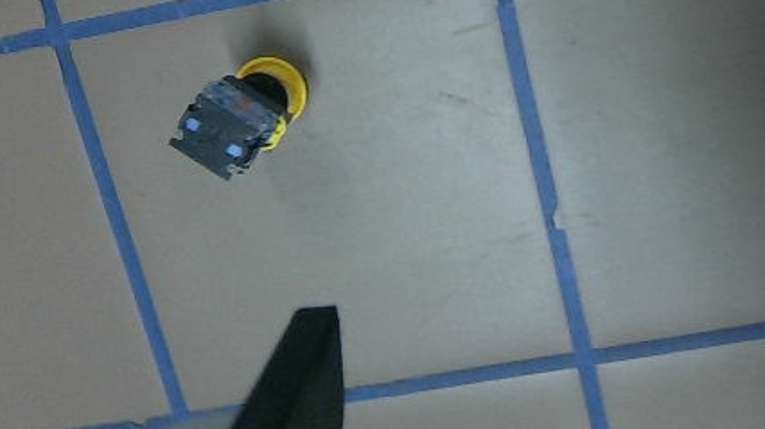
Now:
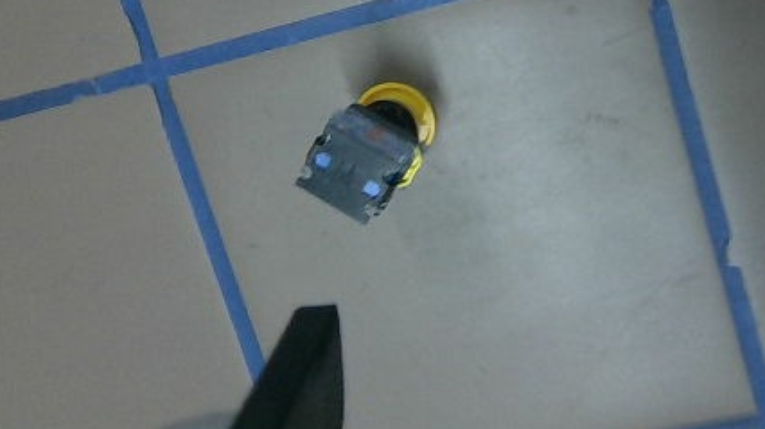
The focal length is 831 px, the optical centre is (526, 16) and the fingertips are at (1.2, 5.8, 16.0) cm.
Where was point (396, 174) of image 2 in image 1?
[258, 138]
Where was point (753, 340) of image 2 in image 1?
[573, 291]
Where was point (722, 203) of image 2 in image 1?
[552, 175]
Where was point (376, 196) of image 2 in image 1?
[238, 157]
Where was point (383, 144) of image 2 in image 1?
[248, 113]
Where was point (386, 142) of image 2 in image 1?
[252, 111]
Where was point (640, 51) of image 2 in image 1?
[487, 41]
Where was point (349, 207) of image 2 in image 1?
[214, 165]
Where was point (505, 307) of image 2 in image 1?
[363, 256]
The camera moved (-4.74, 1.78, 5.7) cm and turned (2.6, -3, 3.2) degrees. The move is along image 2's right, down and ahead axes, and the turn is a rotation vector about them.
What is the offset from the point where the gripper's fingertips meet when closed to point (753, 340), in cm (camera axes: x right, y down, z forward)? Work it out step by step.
In image 1: (573, 291)
Lens distortion: small
Corrected for the turn = (573, 291) rotated by (-2.6, 3, -3.2) degrees = (635, 331)
Disparity in x = 635 - 753 = -118 px
Pixels from centre = 635 - 526 = 109 px
Depth = (focal length * move right - pixels from centre * move ahead) / disparity = (831 * (-4.74) - 109 * 5.7) / (-118) = (-3938.94 - 621.3) / (-118) = -4560.24 / (-118) = 38.6 cm
Right of the camera = (x - centre x) * depth / focal length = (753 - 526) * 38.6 / 831 = 10.5 cm
Down from the camera = (y - centre y) * depth / focal length = (340 - 16) * 38.6 / 831 = 15.0 cm
Offset = (right, down, depth) - fingertips = (10.5, 15.0, 38.6) - (1.2, 5.8, 16.0) = (9.3, 9.2, 22.6) cm
Between the fingers? no
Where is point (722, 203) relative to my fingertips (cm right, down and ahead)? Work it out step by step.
In image 1: (552, 175)
Lens distortion: small
Corrected for the turn = (552, 175) rotated by (-2.6, 3, -3.2) degrees = (606, 212)
Disparity in x = 606 - 722 = -116 px
Pixels from centre = 606 - 526 = 80 px
Depth = (focal length * move right - pixels from centre * move ahead) / disparity = (831 * (-4.74) - 80 * 5.7) / (-116) = (-3938.94 - 456) / (-116) = -4394.94 / (-116) = 37.9 cm
Right of the camera = (x - centre x) * depth / focal length = (722 - 526) * 37.9 / 831 = 8.9 cm
Down from the camera = (y - centre y) * depth / focal length = (203 - 16) * 37.9 / 831 = 8.5 cm
Offset = (right, down, depth) - fingertips = (8.9, 8.5, 37.9) - (1.2, 5.8, 16.0) = (7.7, 2.7, 21.9) cm
Between the fingers? no
